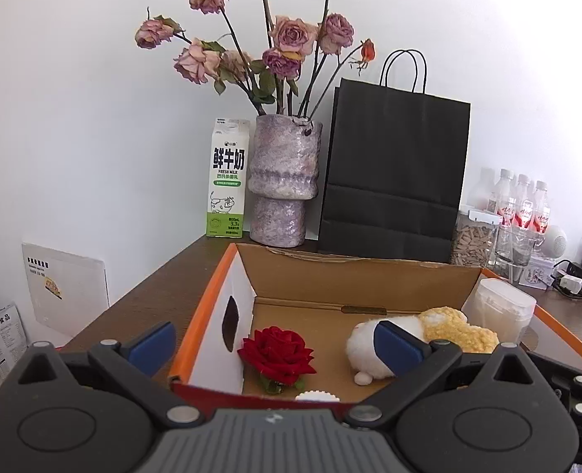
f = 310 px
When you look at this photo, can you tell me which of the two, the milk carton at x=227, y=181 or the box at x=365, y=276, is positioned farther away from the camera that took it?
the milk carton
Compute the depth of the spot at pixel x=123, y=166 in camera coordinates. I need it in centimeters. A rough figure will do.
70 centimetres
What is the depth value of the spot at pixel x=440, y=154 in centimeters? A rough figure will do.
51 centimetres
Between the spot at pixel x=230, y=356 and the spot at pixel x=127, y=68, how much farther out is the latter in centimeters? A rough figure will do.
42 centimetres
